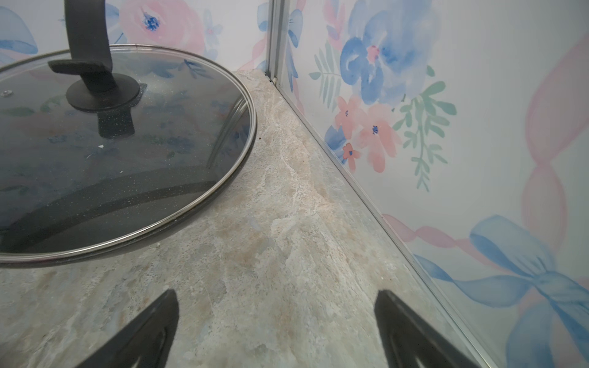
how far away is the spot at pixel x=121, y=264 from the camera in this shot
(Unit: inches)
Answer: 9.0 inches.
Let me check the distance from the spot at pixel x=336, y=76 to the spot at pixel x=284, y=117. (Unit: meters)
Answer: Straight line: 0.122 meters.
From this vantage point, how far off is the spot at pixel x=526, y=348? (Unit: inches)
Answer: About 8.7 inches from the camera.
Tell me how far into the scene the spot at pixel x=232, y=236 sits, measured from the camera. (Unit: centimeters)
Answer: Around 26.5 centimeters.
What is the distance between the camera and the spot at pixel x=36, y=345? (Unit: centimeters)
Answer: I'd say 18.1 centimeters.
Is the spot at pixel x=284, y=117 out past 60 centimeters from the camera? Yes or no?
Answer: No.
